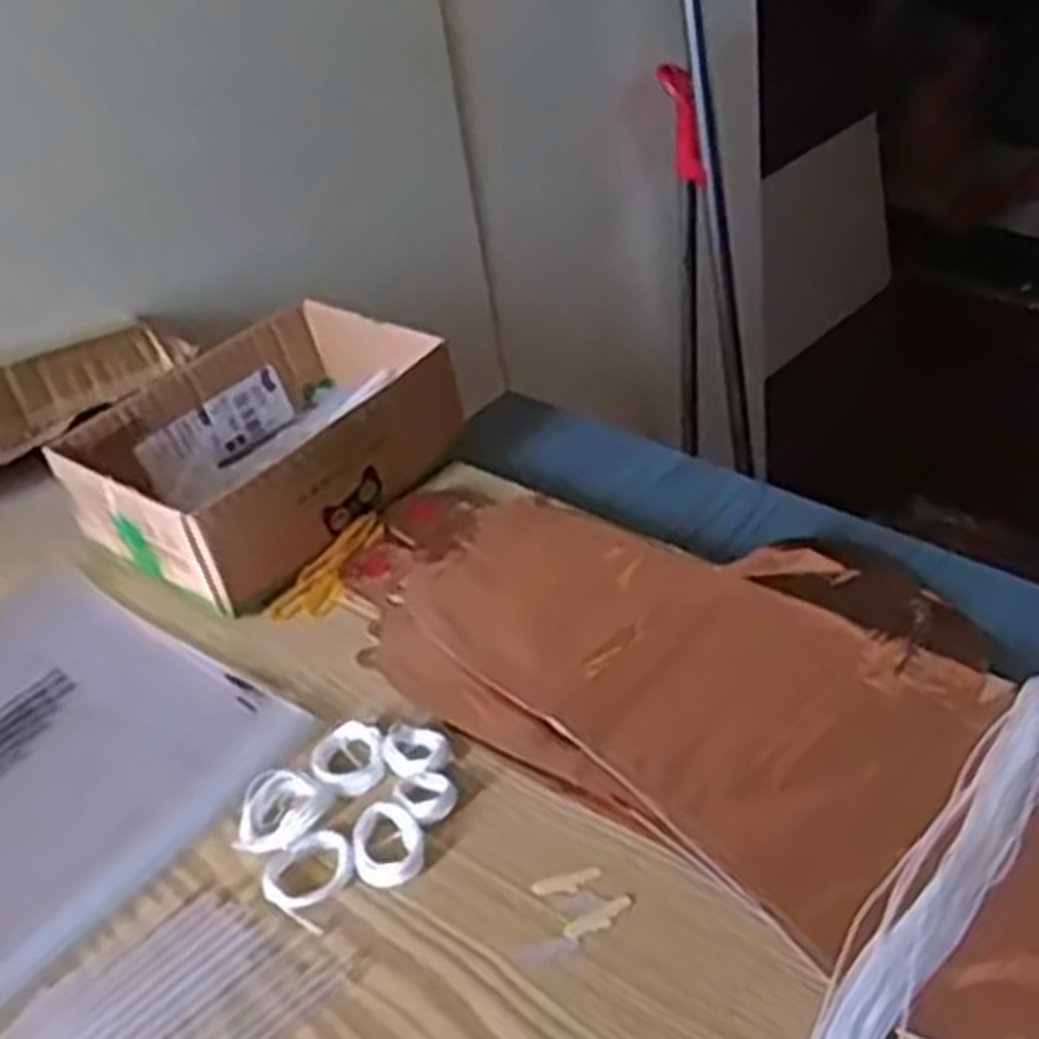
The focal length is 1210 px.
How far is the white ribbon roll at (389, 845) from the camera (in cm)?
48.8
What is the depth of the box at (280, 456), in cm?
66.2
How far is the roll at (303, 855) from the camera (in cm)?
47.9
